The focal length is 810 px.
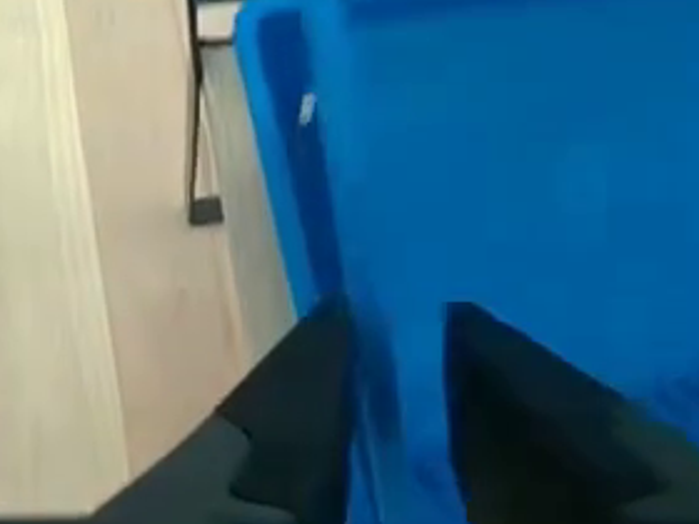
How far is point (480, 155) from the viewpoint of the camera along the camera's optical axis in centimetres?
17.8

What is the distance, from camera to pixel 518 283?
7.34 inches

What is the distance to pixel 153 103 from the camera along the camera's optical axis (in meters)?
0.34

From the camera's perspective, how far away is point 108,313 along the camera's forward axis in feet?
1.06

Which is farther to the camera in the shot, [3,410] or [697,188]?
[3,410]

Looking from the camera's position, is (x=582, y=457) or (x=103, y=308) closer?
(x=582, y=457)

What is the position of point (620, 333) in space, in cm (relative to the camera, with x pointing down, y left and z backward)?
(1.7, -6.5, -19.7)

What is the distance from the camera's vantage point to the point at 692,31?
0.611ft

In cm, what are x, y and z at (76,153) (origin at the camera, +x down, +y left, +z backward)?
(-4.5, 11.4, -33.2)

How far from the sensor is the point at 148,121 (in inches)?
13.40

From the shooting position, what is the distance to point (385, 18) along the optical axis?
6.48 inches

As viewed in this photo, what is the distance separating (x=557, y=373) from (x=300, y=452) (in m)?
0.03

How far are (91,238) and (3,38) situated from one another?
0.09 m

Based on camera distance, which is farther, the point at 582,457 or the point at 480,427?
the point at 480,427

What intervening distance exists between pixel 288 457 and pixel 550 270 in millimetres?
134

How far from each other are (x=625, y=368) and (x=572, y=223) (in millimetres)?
40

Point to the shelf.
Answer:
(243, 193)

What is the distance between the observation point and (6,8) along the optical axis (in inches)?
13.22
